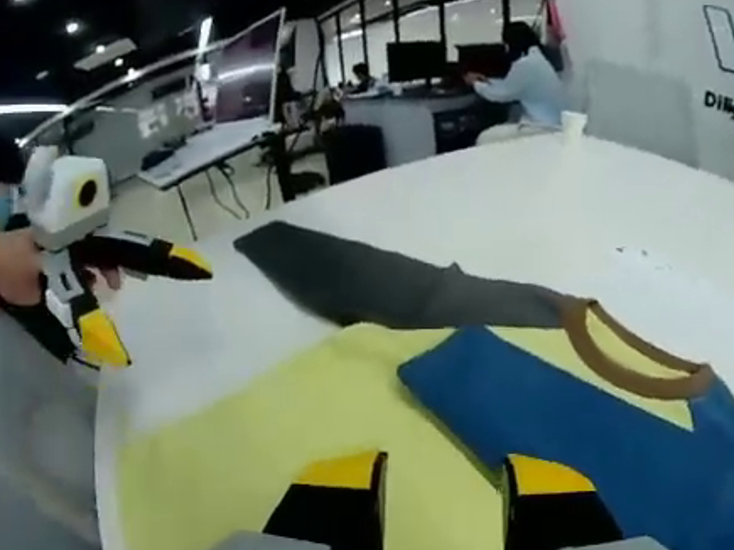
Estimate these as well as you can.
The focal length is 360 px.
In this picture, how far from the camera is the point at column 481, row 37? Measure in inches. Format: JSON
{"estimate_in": 127.1}

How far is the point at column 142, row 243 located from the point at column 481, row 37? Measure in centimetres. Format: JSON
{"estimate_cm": 419.2}

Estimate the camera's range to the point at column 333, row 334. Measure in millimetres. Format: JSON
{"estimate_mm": 303}

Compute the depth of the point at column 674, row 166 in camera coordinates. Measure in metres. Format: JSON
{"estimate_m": 0.584}

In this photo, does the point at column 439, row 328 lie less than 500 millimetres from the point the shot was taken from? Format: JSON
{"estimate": true}

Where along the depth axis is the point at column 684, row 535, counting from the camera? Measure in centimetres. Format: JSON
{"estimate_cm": 9.3}

